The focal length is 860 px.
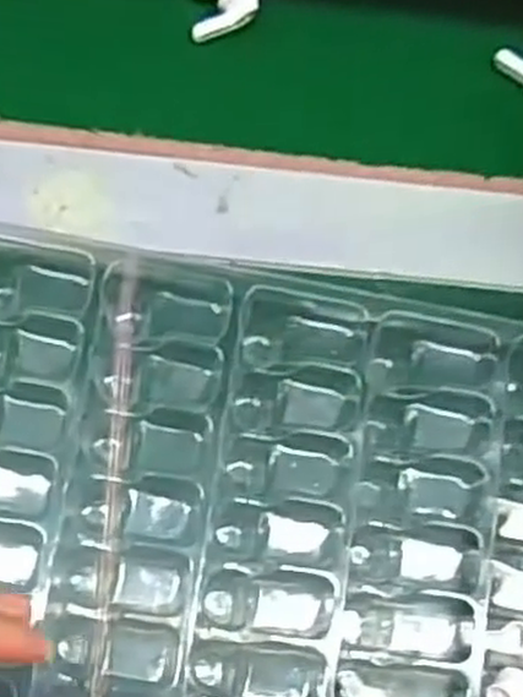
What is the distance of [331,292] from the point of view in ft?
1.14

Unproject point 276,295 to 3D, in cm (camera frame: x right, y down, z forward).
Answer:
(0.5, -1.8, 34.3)

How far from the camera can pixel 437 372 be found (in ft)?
1.08

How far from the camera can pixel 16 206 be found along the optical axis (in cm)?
34.2

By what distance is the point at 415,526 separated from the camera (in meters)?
0.30

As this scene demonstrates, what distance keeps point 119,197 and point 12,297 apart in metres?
0.06

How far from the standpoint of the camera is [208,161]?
36.2 centimetres

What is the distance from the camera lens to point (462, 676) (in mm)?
276

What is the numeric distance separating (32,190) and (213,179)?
0.230 ft

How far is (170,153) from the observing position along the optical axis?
36.1cm

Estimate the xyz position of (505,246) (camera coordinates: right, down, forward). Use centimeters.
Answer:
(9.4, -3.6, 36.5)

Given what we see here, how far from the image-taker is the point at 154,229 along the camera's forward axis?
0.35 m

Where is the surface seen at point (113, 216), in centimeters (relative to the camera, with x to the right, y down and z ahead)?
(-5.8, -4.8, 34.8)

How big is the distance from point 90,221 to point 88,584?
0.14m

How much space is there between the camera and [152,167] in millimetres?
357

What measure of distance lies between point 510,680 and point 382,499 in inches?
3.07
